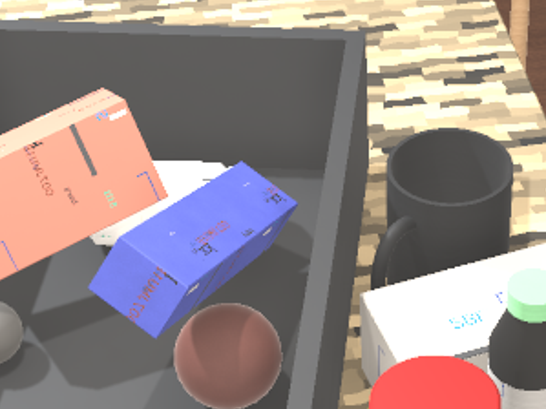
Q: What depth would a depth sensor at the camera report for the mug at 444,227 in millimeters?
A: About 931 mm from the camera.
Q: What's the depth to the bottle at 532,377 in millimeters?
A: The bottle at 532,377 sits about 821 mm away.
Q: Find the distance between the spot at pixel 84,30 and the camera. Measure in millimeters.
A: Maybe 1078 mm.
Q: distance from camera to the spot at pixel 293,247 in millimeters?
A: It's 1061 mm away.
Q: Say the depth of the spot at pixel 393,203. Measure in millimeters.
A: The depth is 949 mm.
Q: From the camera, how far is the spot at pixel 462,367 in millimeters?
A: The camera is 809 mm from the spot at pixel 462,367.
